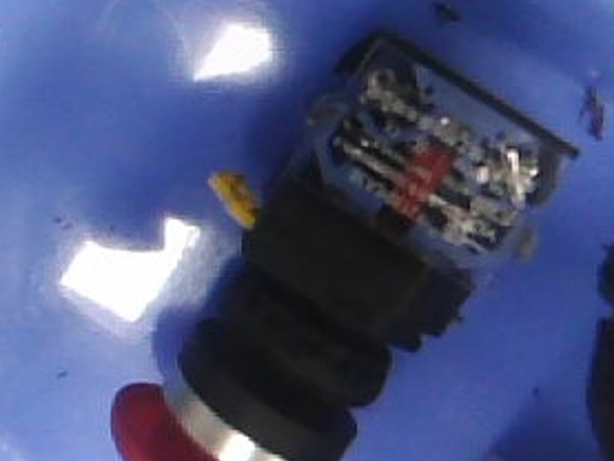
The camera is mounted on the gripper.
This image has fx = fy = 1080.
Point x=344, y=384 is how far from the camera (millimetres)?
About 164 millimetres
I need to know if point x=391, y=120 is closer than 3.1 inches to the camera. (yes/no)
No
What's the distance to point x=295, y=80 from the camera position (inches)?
About 7 inches
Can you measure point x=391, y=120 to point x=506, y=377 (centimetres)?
About 6 centimetres
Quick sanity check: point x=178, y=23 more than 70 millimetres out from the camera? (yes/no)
Yes
